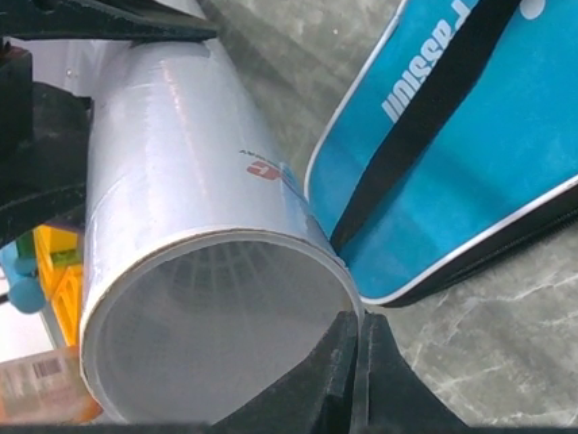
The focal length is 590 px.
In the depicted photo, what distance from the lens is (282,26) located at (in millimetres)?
386

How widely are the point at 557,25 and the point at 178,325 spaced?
17.6 cm

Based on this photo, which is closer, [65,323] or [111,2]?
[111,2]

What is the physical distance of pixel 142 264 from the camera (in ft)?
0.445

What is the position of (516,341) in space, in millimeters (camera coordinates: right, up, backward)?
(107, -58, -260)

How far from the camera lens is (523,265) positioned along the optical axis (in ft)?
0.831

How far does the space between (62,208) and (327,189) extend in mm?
134

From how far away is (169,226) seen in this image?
0.142m

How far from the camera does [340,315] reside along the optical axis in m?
0.135

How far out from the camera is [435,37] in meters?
0.262

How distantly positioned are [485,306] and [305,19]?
0.673 ft

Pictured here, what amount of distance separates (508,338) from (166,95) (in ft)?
0.599

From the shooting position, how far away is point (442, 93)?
0.860 ft

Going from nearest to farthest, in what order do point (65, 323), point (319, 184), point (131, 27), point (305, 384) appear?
point (305, 384) → point (131, 27) → point (319, 184) → point (65, 323)

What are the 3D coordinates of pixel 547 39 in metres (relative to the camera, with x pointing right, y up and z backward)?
(0.102, 0.070, -0.221)

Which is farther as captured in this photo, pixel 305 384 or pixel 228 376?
pixel 228 376

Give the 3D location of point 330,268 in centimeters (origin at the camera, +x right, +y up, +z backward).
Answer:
(1.1, -1.3, -14.7)

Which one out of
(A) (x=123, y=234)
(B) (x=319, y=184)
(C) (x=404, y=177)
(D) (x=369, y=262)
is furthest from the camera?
(B) (x=319, y=184)

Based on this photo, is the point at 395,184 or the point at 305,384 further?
the point at 395,184

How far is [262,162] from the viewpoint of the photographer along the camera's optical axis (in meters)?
0.173

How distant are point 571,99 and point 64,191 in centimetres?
21.4

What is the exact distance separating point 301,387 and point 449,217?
19.0 cm

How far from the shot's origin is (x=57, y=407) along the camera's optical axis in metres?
0.686
